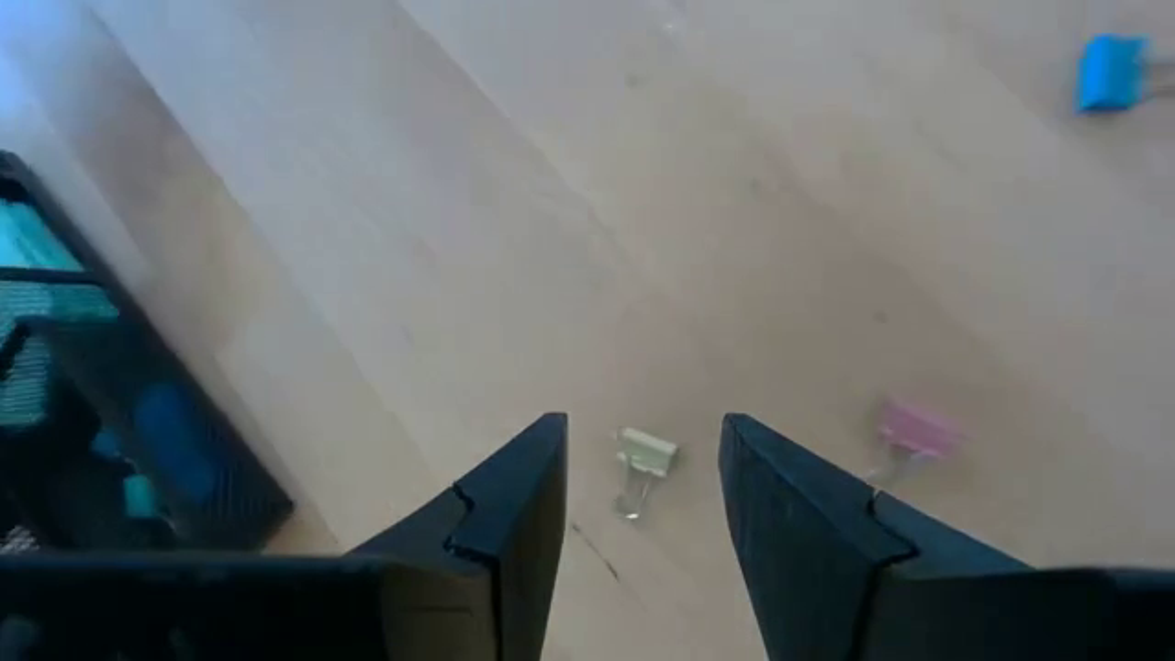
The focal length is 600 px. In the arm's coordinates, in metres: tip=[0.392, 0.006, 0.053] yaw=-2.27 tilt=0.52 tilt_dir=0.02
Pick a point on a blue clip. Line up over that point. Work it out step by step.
Blue clip: at (1107, 74)
Where the gripper would land: (703, 414)
Error right in the image ≈ 0.092 m
Error up in the image ≈ 0.079 m
Image right, in the arm's axes = (cos(yaw), sin(yaw)) = (cos(-2.27), sin(-2.27)) = (-0.644, -0.765)
Image up, in the arm's axes = (-sin(yaw), cos(yaw)) = (0.765, -0.644)
Move = error right * image right + error up * image up = 0.092 * (-0.644, -0.765) + 0.079 * (0.765, -0.644) = (0.001, -0.121) m
Target = tip + move = (0.392, 0.006) + (0.001, -0.121) = (0.393, -0.115) m
Length of the move = sqrt(0.001^2 + (-0.121)^2) = 0.121 m
Lined up already (within 0.02 m)? 0.121 >= 0.02, so no
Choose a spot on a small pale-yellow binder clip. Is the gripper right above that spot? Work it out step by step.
Small pale-yellow binder clip: at (641, 456)
Where the gripper would land: (703, 414)
Error right in the image ≈ -0.017 m
Error up in the image ≈ -0.012 m
Image right, in the arm's axes = (cos(yaw), sin(yaw)) = (cos(-2.27), sin(-2.27)) = (-0.644, -0.765)
Image up, in the arm's axes = (-sin(yaw), cos(yaw)) = (0.765, -0.644)
Move = error right * image right + error up * image up = -0.017 * (-0.644, -0.765) + (-0.012) * (0.765, -0.644) = (0.002, 0.021) m
Target = tip + move = (0.392, 0.006) + (0.002, 0.021) = (0.394, 0.027) m
Length of the move = sqrt(0.002^2 + 0.021^2) = 0.021 m
Lined up (within 0.02 m)? 0.021 >= 0.02, so no
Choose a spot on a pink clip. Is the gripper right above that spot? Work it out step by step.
Pink clip: at (913, 432)
Where the gripper would land: (703, 414)
Error right in the image ≈ 0.052 m
Error up in the image ≈ -0.003 m
Image right, in the arm's axes = (cos(yaw), sin(yaw)) = (cos(-2.27), sin(-2.27)) = (-0.644, -0.765)
Image up, in the arm's axes = (-sin(yaw), cos(yaw)) = (0.765, -0.644)
Move = error right * image right + error up * image up = 0.052 * (-0.644, -0.765) + (-0.003) * (0.765, -0.644) = (-0.036, -0.038) m
Target = tip + move = (0.392, 0.006) + (-0.036, -0.038) = (0.356, -0.032) m
Length of the move = sqrt((-0.036)^2 + (-0.038)^2) = 0.052 m
Lined up (within 0.02 m)? 0.052 >= 0.02, so no
